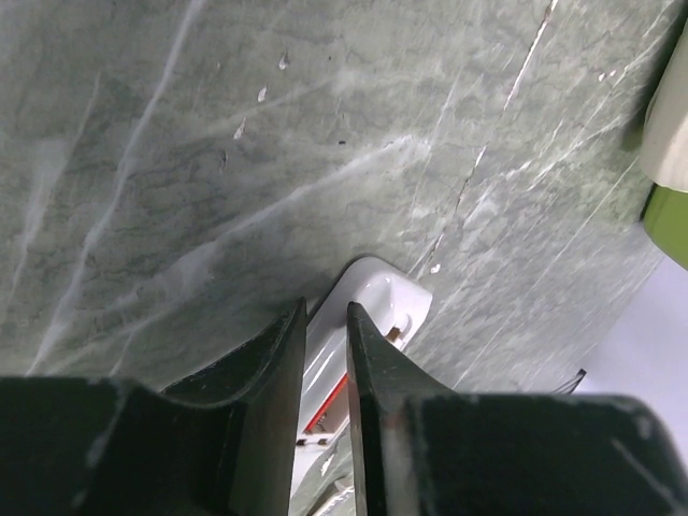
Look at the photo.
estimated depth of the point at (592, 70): 19 cm
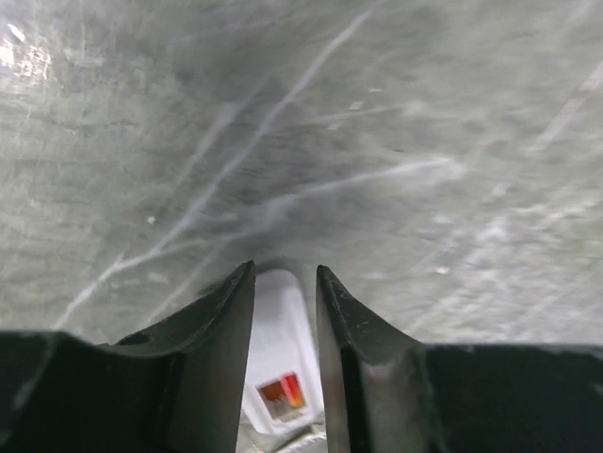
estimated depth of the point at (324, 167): 15 cm
